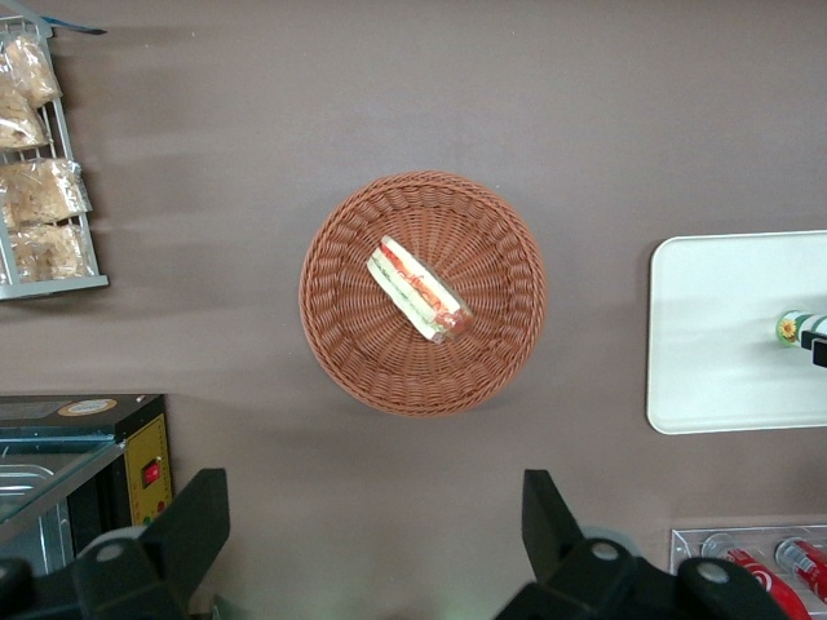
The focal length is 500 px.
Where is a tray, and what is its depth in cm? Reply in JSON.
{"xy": [722, 336], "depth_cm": 63.7}
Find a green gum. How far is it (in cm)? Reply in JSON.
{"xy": [791, 328], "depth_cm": 60.7}
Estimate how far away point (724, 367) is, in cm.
64.2
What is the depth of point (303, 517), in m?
0.667
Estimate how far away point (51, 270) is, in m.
0.562
